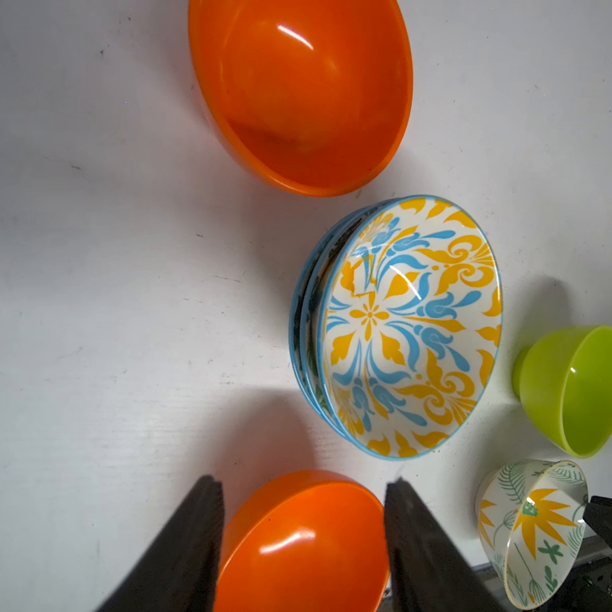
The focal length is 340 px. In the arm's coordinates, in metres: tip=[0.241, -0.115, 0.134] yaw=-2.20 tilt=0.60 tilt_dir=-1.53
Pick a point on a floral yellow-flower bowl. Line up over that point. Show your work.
Floral yellow-flower bowl: at (410, 311)
Going straight down, the gripper lands at: (209, 371)
Gap right in the image: about 0.117 m
Gap up in the image: about 0.030 m
Image right, in the arm's axes = (cos(yaw), sin(yaw)) = (cos(-2.20), sin(-2.20)) = (-0.589, -0.808)
Image up, in the arm's axes = (-sin(yaw), cos(yaw)) = (0.808, -0.589)
Move = gap right * image right + gap up * image up = 0.117 * (-0.589, -0.808) + 0.030 * (0.808, -0.589) = (-0.045, -0.112) m
Goal = tip + move = (0.241, -0.115) + (-0.045, -0.112) = (0.196, -0.227) m
Length of the move = sqrt((-0.045)^2 + (-0.112)^2) = 0.121 m
Lined up before the move (within 0.02 m)? 0.121 >= 0.02, so no
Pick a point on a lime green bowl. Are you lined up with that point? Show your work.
Lime green bowl: at (549, 385)
Going straight down, the gripper lands at: (209, 371)
Gap right in the image: about 0.262 m
Gap up in the image: about -0.038 m
Image right, in the arm's axes = (cos(yaw), sin(yaw)) = (cos(-2.20), sin(-2.20)) = (-0.589, -0.808)
Image up, in the arm's axes = (-sin(yaw), cos(yaw)) = (0.808, -0.589)
Move = gap right * image right + gap up * image up = 0.262 * (-0.589, -0.808) + (-0.038) * (0.808, -0.589) = (-0.185, -0.189) m
Goal = tip + move = (0.241, -0.115) + (-0.185, -0.189) = (0.056, -0.304) m
Length of the move = sqrt((-0.185)^2 + (-0.189)^2) = 0.264 m
Lined up (within 0.02 m)? 0.264 >= 0.02, so no
